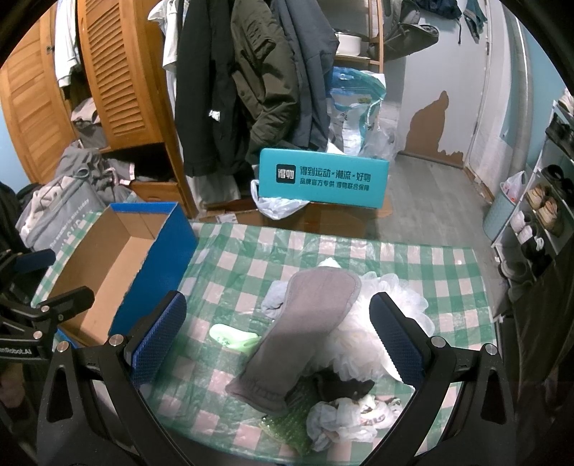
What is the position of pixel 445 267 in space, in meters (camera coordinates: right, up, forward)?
(0.339, -0.073, 0.349)

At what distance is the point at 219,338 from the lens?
0.996ft

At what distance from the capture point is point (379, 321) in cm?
9.0

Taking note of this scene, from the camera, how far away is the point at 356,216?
629 mm

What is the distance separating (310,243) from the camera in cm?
41.3

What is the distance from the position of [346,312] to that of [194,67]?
26.94 inches

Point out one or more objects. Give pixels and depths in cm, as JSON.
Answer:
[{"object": "grey cloth", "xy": [301, 330], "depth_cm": 22.1}]

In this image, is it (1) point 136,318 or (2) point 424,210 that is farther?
(2) point 424,210

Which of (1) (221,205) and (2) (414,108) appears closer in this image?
(1) (221,205)

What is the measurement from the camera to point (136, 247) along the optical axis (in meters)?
0.456

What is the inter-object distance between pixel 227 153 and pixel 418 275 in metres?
0.597

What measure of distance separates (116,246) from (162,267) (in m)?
0.234

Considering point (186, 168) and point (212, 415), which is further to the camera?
point (186, 168)

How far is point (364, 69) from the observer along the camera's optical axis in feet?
1.765

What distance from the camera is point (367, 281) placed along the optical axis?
0.851 ft

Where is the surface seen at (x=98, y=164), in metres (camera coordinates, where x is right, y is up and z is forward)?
(-0.872, 0.328, 0.772)

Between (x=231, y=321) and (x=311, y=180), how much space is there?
395mm

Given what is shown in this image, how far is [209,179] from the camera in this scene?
85.0 cm
